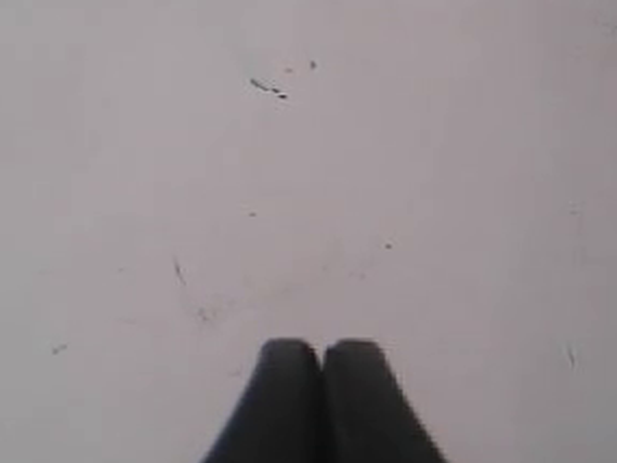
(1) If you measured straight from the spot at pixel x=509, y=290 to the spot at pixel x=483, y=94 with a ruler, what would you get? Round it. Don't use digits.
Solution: Seven centimetres.
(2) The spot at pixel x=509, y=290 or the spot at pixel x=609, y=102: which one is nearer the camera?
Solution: The spot at pixel x=509, y=290.
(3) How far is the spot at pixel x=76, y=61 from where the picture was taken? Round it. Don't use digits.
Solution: Thirty-two centimetres.
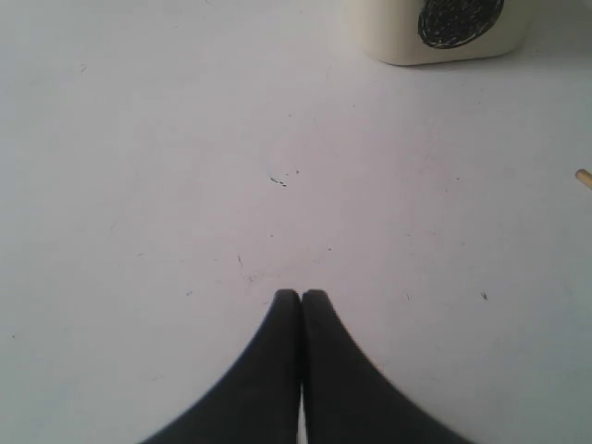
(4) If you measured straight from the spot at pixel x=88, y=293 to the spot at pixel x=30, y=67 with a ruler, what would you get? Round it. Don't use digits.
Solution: Twenty-nine centimetres.
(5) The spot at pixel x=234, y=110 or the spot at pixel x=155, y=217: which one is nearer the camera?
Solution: The spot at pixel x=155, y=217.
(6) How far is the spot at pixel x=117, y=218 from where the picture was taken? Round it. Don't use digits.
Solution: Twenty-nine centimetres.
